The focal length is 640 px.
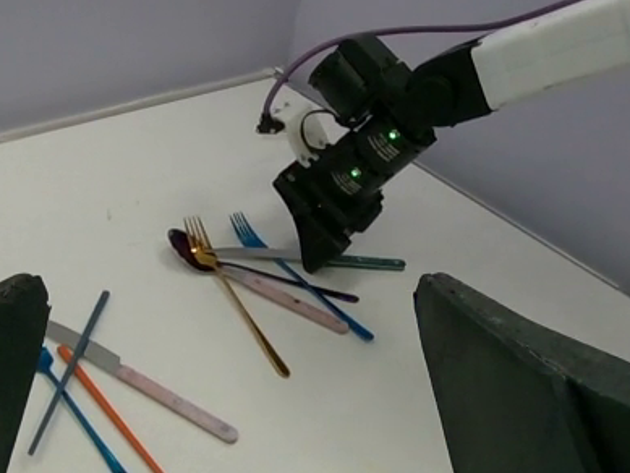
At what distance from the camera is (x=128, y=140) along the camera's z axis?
32.54 inches

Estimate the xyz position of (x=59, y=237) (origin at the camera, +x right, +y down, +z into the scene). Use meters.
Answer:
(-0.270, 0.001, 0.646)

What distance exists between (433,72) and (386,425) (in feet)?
1.002

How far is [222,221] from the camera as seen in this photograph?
736 mm

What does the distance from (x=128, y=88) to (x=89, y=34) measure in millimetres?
116

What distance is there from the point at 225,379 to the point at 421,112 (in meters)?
0.287

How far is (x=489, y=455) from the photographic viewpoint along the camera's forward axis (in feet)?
0.369

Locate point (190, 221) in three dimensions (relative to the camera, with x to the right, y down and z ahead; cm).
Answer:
(-14.3, -1.8, 71.8)

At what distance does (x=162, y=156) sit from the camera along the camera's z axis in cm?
81.3

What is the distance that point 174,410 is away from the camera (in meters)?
0.522

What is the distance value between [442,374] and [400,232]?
67.5 cm

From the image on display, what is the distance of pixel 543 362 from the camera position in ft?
0.308

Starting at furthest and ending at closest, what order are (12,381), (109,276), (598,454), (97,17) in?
(97,17)
(109,276)
(12,381)
(598,454)

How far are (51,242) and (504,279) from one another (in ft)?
1.712

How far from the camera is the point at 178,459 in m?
0.490

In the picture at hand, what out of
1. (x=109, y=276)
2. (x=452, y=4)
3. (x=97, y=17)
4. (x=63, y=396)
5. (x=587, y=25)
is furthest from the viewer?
(x=452, y=4)

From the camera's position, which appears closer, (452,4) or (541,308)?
(541,308)

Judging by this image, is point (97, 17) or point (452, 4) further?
point (452, 4)

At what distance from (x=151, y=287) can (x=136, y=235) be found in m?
0.082

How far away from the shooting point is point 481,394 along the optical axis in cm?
11.5

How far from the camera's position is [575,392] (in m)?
0.083

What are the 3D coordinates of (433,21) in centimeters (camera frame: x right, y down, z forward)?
(17.0, -31.0, 92.4)

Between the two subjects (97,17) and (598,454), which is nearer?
(598,454)
